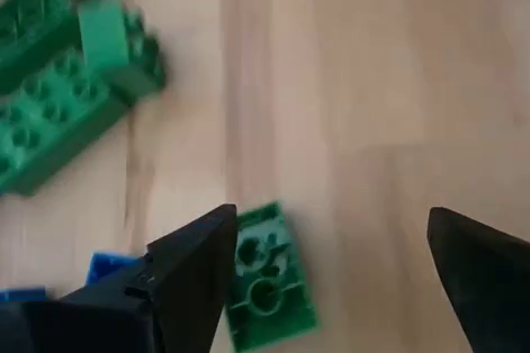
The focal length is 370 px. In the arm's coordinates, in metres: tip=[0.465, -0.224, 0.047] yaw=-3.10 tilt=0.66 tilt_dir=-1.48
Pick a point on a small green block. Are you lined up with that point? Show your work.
Small green block: at (269, 280)
Where the gripper would land if it went straight down: (328, 244)
Offset right in the image ≈ -0.022 m
Offset up in the image ≈ -0.015 m
Image right, in the arm's axes = (cos(yaw), sin(yaw)) = (cos(-3.10), sin(-3.10)) = (-0.999, -0.042)
Image up, in the arm's axes = (-sin(yaw), cos(yaw)) = (0.042, -0.999)
Move = offset right * image right + offset up * image up = -0.022 * (-0.999, -0.042) + (-0.015) * (0.042, -0.999) = (0.021, 0.016) m
Goal = tip + move = (0.465, -0.224) + (0.021, 0.016) = (0.486, -0.208) m
Length of the move = sqrt(0.021^2 + 0.016^2) = 0.026 m
Lined up (within 0.02 m)? 0.026 >= 0.02, so no
